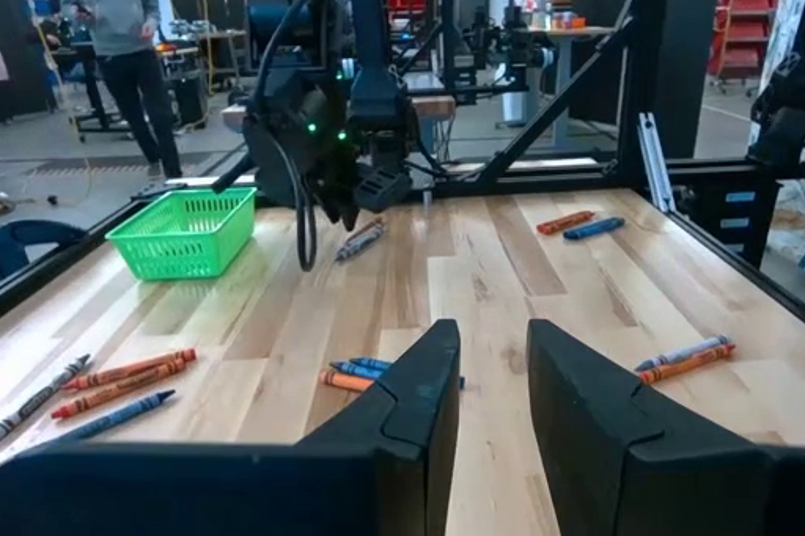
Report the distance the grey crayon seen at (44, 393) lies ahead of the fingertips along the gripper's heading.
Answer: ~215 mm
In the wrist image, what vertical offset does the grey crayon seen at (44, 393) have from the end effector's pointing axis?
Answer: 164 mm down
do i go right to grab the grey crayon seen at (44, 393)? Reply YES or NO.
Answer: NO
